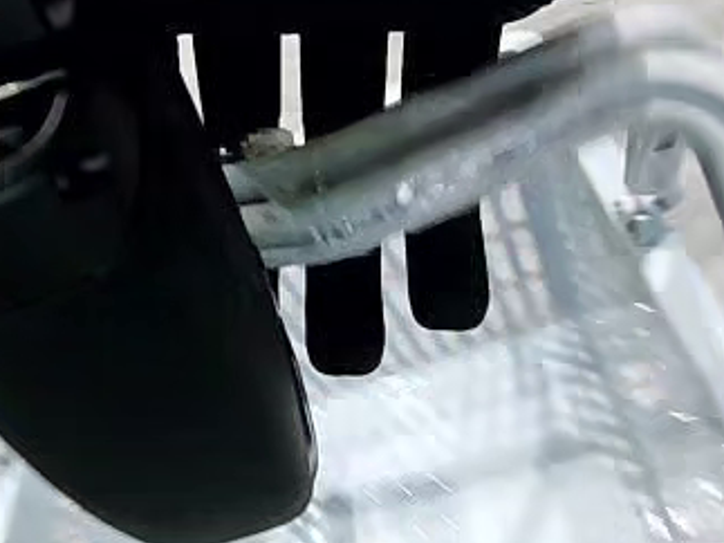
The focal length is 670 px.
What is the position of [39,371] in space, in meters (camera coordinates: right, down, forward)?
(-0.026, 0.008, 0.053)

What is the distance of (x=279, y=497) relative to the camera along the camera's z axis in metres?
0.074

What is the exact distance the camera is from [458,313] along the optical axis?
132 millimetres

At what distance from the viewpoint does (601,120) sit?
8.3 cm

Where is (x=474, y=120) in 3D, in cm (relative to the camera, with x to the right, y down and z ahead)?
(1.3, -1.8, 8.1)

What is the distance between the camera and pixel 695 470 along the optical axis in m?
0.254

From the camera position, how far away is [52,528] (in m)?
0.225

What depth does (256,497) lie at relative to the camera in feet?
0.236

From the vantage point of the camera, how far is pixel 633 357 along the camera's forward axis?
27.4 cm

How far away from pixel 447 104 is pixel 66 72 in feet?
0.154

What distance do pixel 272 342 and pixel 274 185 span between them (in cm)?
2.5

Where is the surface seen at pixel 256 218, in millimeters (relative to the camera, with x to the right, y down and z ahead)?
(-13, -7, 84)

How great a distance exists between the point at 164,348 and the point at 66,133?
20mm

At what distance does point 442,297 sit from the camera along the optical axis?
13.0 centimetres

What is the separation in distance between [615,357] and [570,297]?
0.031m

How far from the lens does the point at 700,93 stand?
8.3 cm
